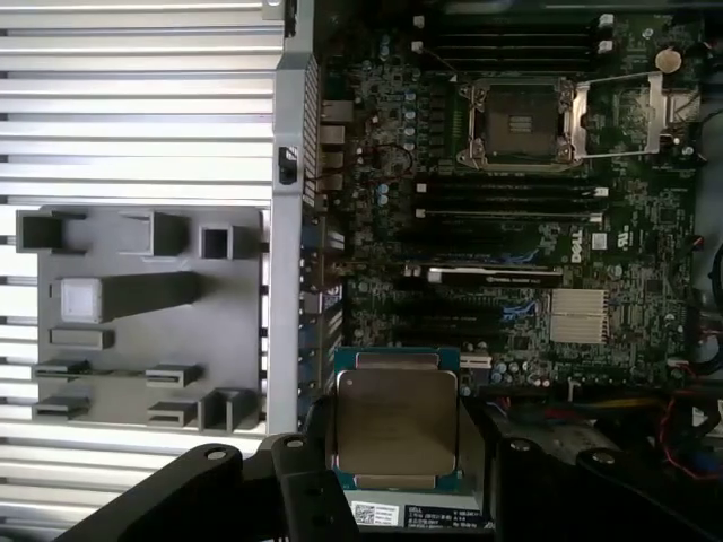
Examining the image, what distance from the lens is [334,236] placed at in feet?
1.048

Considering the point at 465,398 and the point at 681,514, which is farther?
the point at 465,398

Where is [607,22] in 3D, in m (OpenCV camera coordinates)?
(0.192, -0.200, 0.346)

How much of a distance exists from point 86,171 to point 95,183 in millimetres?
15

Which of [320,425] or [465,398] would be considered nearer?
[320,425]

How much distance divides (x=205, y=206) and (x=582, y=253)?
33.5 cm

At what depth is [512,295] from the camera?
376 mm

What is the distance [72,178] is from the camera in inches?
16.76

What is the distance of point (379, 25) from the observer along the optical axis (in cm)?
37.6

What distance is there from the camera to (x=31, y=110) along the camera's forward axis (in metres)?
0.427

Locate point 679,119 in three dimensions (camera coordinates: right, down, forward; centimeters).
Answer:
(26.0, -12.9, 36.2)

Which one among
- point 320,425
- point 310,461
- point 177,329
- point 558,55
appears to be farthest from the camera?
point 177,329

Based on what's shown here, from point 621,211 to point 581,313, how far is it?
91 mm

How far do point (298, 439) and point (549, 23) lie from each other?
39.2 cm

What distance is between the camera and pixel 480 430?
0.430 ft

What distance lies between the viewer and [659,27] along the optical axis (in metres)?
0.360

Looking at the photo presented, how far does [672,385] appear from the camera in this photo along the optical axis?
1.212 ft
